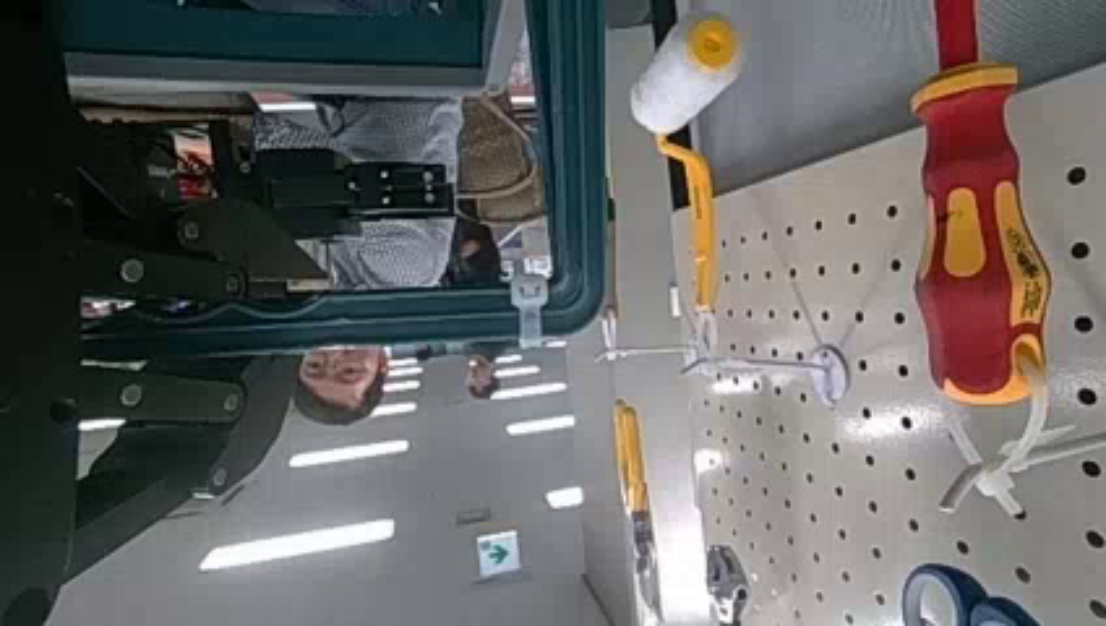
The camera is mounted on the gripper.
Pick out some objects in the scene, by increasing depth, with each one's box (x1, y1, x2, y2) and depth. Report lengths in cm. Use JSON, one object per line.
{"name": "red yellow screwdriver", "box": [913, 0, 1051, 404], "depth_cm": 15.9}
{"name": "blue tape roll", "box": [903, 563, 986, 626], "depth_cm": 19.0}
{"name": "white paint roller", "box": [631, 13, 741, 136], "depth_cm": 28.8}
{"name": "metal pegboard hook", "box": [683, 344, 850, 407], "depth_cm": 35.9}
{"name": "yellow handled tool", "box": [616, 399, 650, 516], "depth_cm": 49.5}
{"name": "green exit sign", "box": [477, 529, 522, 579], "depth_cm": 299.1}

